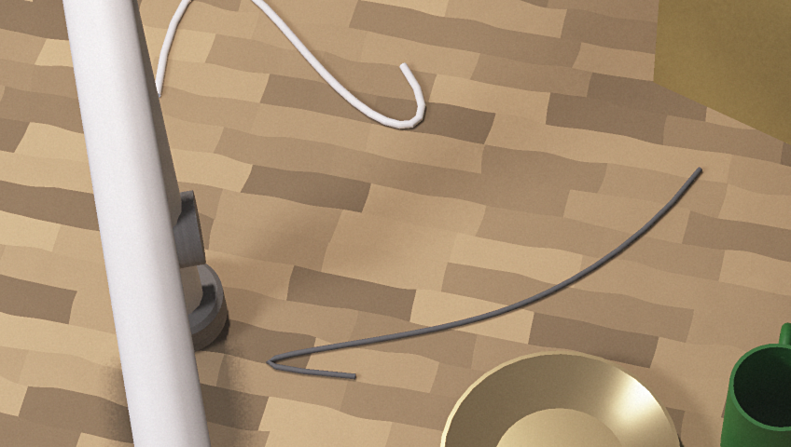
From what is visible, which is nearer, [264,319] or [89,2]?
[89,2]

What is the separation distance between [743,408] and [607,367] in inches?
4.18

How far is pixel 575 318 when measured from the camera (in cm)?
181.5

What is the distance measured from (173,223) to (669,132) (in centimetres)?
43.8

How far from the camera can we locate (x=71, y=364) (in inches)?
71.55

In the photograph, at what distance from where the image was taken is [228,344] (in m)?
1.819

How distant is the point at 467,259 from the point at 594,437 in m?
0.185

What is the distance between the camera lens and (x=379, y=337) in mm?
1810

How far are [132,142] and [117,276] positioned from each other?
0.286ft

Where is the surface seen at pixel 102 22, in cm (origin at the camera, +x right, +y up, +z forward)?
(-18.0, 12.3, 144.0)

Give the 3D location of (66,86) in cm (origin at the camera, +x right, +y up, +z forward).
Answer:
(-27.4, 11.5, 195.5)

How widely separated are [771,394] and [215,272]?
1.428 feet

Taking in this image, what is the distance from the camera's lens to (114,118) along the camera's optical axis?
141.0cm

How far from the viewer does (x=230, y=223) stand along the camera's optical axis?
6.157 ft

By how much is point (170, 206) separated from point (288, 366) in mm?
186

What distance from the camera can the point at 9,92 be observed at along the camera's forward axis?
1954mm

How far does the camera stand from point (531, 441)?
5.767 ft

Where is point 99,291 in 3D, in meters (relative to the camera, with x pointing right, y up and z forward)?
(-0.234, -0.053, 1.850)

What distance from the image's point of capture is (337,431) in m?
1.775

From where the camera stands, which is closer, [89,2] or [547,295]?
[89,2]
